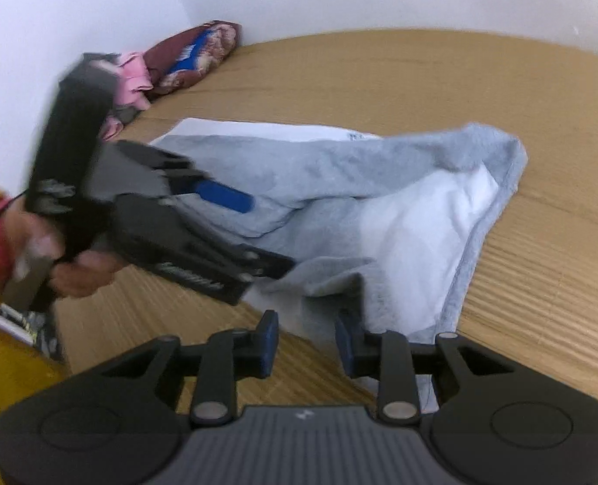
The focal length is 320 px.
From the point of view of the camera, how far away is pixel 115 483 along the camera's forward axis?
0.035 m

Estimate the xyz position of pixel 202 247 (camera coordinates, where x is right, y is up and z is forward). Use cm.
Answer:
(-5.0, -0.2, 16.1)

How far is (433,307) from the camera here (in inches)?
6.69

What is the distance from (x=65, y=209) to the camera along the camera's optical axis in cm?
13.4

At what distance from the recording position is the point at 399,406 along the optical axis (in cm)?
5.9

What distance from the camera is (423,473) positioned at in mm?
39

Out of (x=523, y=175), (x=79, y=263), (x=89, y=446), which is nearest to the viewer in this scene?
(x=89, y=446)

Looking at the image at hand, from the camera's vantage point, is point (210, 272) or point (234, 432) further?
point (210, 272)

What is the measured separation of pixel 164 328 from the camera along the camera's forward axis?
0.243 m

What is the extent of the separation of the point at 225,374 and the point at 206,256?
0.314ft

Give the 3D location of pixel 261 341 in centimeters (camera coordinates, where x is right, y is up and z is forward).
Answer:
(-1.2, -3.1, 10.0)

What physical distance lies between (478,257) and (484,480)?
17.7 centimetres

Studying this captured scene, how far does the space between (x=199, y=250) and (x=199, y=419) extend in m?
0.113

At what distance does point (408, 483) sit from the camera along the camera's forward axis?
0.037 meters

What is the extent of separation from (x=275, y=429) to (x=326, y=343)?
13.1 centimetres

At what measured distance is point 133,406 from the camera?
5.4 centimetres

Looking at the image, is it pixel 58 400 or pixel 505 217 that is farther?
pixel 505 217

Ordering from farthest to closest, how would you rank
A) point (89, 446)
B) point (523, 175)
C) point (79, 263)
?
point (523, 175) → point (79, 263) → point (89, 446)

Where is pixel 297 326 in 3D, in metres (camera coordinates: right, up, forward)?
(-0.001, -0.051, 0.193)

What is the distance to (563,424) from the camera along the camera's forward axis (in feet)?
0.136

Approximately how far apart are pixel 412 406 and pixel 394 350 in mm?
29

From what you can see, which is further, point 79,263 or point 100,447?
point 79,263

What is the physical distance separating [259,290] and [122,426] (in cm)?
17.0
